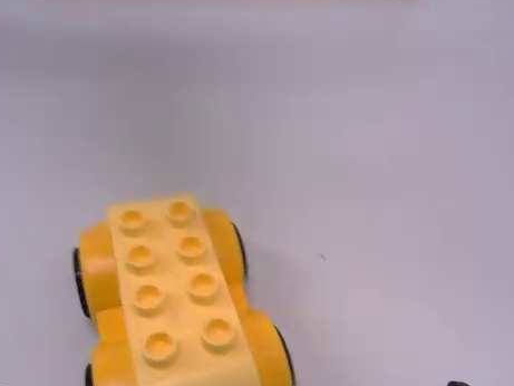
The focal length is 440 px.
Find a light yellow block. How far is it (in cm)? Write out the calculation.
Location: (194, 364)
Edge pixels: (129, 342), (240, 320)
Span in the image = sqrt((240 - 129)^2 + (342 - 320)^2) = 113 px
Real span: about 3.2 cm
Distance = focal length * real span / span in the image = 440 * 3.2 / 113 = 12.5 cm
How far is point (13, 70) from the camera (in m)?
0.286
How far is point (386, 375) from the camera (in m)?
0.161
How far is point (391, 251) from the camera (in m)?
0.200
